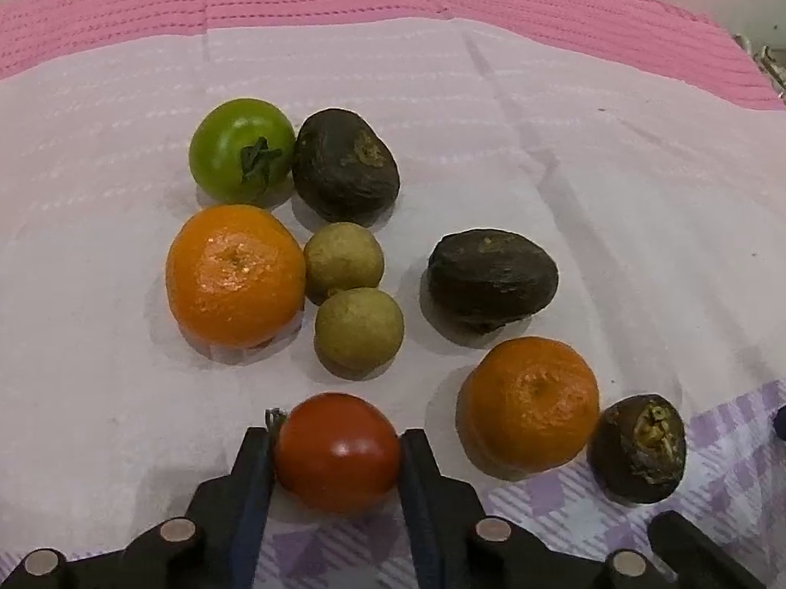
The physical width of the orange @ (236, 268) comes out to 3.8 centimeters.
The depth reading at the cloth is 15.9 centimeters.
